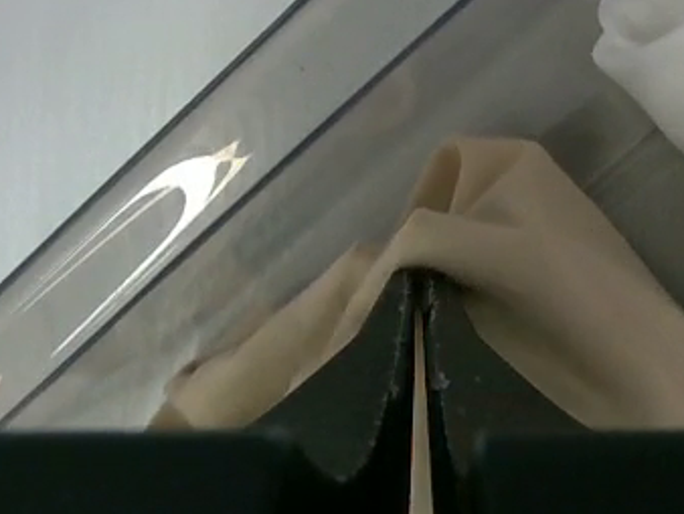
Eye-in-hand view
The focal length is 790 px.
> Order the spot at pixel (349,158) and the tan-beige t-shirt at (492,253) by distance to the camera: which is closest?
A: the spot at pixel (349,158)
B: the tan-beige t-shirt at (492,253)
B
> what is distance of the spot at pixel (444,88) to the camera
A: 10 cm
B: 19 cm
B
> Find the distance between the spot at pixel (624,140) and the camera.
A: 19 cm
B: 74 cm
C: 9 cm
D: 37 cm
A
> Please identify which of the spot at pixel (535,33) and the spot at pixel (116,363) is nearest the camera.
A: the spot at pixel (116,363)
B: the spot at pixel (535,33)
B
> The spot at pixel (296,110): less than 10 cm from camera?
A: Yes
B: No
B
